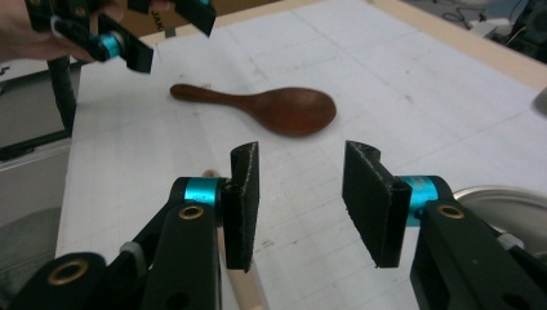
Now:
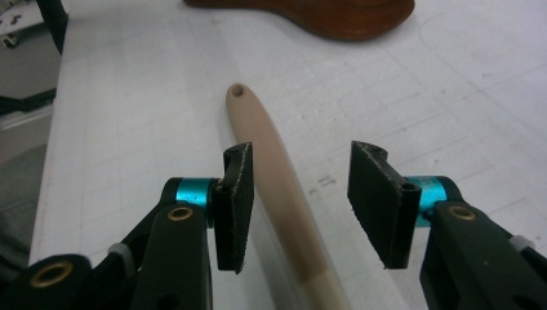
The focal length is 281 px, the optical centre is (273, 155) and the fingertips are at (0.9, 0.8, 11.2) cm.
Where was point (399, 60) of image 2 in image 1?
[325, 151]
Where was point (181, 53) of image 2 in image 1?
[169, 139]
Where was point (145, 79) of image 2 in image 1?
[140, 160]
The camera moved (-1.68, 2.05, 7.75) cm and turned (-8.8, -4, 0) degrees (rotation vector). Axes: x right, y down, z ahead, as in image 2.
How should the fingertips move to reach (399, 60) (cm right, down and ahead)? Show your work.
Same point in image 1: (325, 151)
Lens distortion: small
Without the rotation = (325, 151) rotated by (8.8, 4, 0) degrees = (347, 107)
Shift in x = 347 - 399 = -52 px
Pixels from centre = 347 - 273 = 74 px
Depth = (focal length × move right - pixels from centre × move ahead) / shift = (281 × (-1.68) - 74 × 7.75) / (-52) = (-472.08 - 573.5) / (-52) = -1045.58 / (-52) = 20.1 cm
Right of the camera = (x - centre x) × depth / focal length = (399 - 273) × 20.1 / 281 = 9.0 cm
Down from the camera = (y - centre y) × depth / focal length = (60 - 155) × 20.1 / 281 = -6.8 cm
From the fingertips = (right, down, depth) - fingertips = (9.0, -6.8, 20.1) - (0.9, 0.8, 11.2) = (8.1, -7.6, 8.9) cm
If I closed now, would that point be between the fingertips? no
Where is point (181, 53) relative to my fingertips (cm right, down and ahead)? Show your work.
Same point in image 1: (169, 139)
Lens distortion: small
Without the rotation = (169, 139) rotated by (8.8, 4, 0) degrees = (189, 96)
Shift in y = 96 - 53 = 43 px
Pixels from centre = 96 - 155 = -59 px
Depth = (focal length × move down - pixels from centre × move ahead) / shift = (281 × 2.05 - (-59) × 7.75) / 43 = (576.05 - (-457.25)) / 43 = 1033.3 / 43 = 24.0 cm
Right of the camera = (x - centre x) × depth / focal length = (181 - 273) × 24.0 / 281 = -7.9 cm
Down from the camera = (y - centre y) × depth / focal length = (53 - 155) × 24.0 / 281 = -8.7 cm
From the fingertips = (right, down, depth) - fingertips = (-7.9, -8.7, 24.0) - (0.9, 0.8, 11.2) = (-8.8, -9.5, 12.8) cm
If I closed now, would that point be between the fingertips? no
